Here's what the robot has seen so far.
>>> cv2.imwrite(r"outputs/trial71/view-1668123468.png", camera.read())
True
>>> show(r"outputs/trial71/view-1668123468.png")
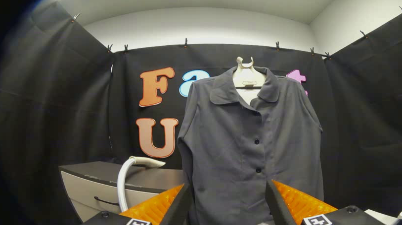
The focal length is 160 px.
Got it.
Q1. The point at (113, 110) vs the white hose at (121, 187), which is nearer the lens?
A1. the white hose at (121, 187)

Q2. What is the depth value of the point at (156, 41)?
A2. around 6 ft

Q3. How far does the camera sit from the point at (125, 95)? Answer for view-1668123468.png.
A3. around 4 ft

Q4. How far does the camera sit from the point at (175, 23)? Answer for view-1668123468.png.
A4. around 6 ft

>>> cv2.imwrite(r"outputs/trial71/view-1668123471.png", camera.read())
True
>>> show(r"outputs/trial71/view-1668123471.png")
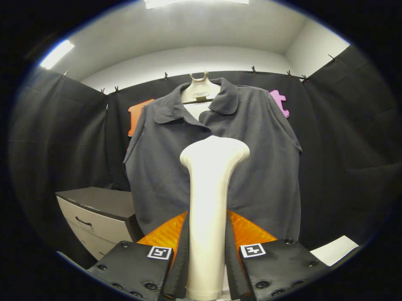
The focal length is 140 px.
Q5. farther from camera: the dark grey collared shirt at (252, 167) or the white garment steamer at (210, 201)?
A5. the dark grey collared shirt

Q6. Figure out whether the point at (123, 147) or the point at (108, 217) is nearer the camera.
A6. the point at (108, 217)

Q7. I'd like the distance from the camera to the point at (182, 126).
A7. around 1 ft

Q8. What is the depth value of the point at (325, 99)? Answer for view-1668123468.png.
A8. around 3 ft

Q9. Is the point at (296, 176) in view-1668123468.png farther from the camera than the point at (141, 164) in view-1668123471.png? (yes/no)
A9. yes

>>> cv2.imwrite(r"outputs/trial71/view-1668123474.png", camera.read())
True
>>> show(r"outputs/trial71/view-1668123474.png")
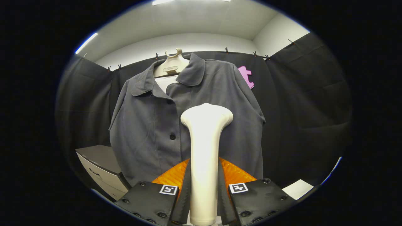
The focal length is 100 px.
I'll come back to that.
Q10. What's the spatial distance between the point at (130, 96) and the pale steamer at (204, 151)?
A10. around 1 ft

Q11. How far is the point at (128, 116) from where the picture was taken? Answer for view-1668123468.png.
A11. around 4 ft

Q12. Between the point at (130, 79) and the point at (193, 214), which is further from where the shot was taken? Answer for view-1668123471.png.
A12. the point at (130, 79)

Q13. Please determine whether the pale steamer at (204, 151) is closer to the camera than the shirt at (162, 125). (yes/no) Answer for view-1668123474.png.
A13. yes

